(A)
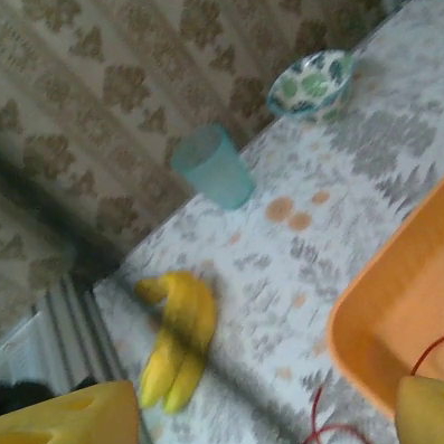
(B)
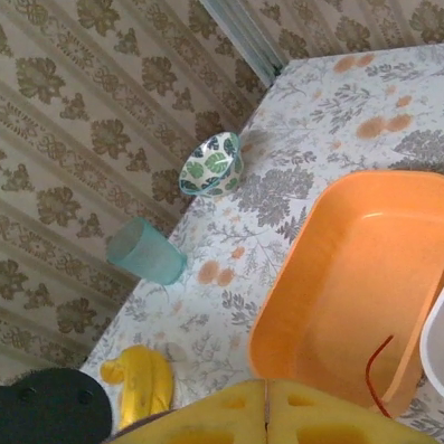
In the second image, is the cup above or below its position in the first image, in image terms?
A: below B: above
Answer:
A
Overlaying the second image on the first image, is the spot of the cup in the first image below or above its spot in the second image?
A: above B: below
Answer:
A
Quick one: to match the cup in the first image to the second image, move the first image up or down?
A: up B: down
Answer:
B
